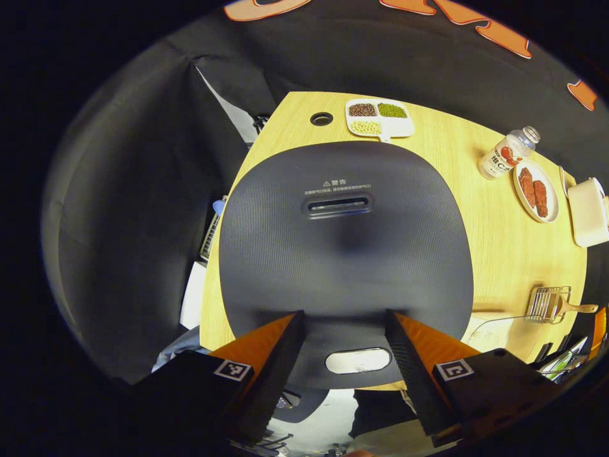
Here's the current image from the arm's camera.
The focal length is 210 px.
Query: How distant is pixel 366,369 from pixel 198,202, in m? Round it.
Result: 0.97
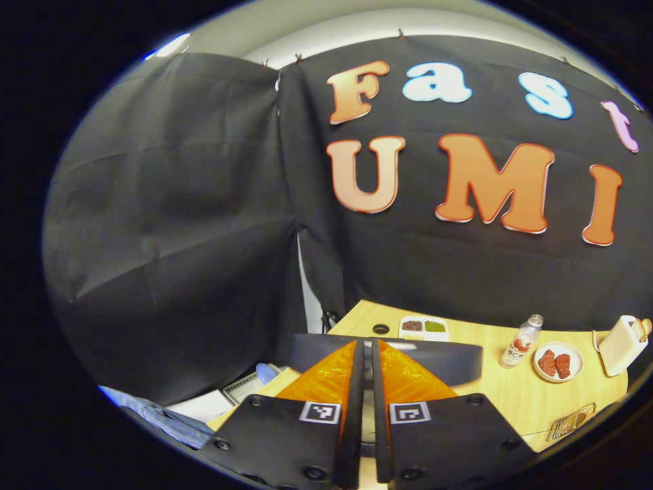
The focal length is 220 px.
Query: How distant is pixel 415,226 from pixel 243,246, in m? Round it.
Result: 0.64
